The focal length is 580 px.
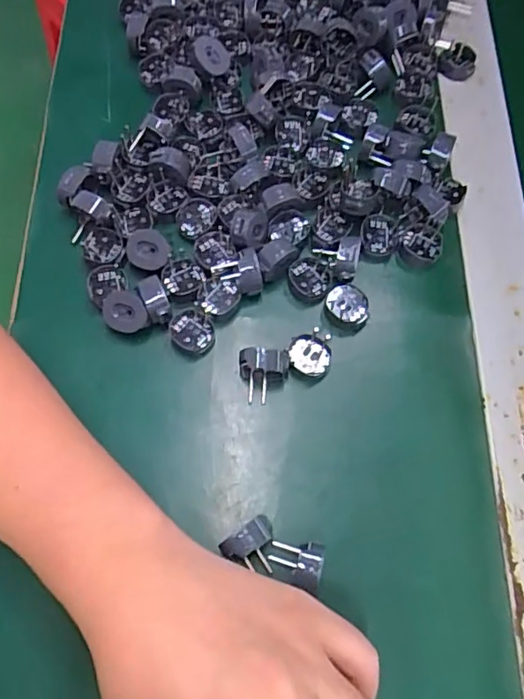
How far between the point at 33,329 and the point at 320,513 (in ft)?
0.696

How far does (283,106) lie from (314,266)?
136mm

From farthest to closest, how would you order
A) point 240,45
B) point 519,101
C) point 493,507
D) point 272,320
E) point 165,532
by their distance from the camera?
point 519,101, point 240,45, point 272,320, point 493,507, point 165,532

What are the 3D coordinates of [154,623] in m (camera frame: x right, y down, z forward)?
(-0.044, 0.112, 0.238)

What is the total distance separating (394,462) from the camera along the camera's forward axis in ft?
1.113

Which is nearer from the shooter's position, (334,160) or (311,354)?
(311,354)

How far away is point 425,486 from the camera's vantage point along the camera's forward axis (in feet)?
1.097

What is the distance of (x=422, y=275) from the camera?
0.381 metres

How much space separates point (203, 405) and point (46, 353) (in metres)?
0.106

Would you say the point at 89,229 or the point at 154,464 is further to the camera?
the point at 89,229

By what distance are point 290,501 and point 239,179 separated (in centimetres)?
21.2

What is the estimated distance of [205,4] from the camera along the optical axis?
44.7 centimetres

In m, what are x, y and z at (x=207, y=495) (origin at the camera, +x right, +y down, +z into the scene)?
(-0.031, 0.084, 0.332)

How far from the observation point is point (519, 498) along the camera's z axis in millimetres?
335

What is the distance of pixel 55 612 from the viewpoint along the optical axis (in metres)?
0.308

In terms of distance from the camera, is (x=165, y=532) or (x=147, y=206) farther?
(x=147, y=206)

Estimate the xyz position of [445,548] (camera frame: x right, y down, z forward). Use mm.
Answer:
(103, 111, 324)

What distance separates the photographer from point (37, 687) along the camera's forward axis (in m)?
0.302

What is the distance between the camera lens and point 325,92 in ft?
1.373

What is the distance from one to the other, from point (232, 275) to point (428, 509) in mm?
185

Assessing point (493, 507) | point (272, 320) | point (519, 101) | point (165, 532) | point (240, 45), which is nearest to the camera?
point (165, 532)

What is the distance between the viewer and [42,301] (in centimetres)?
37.5
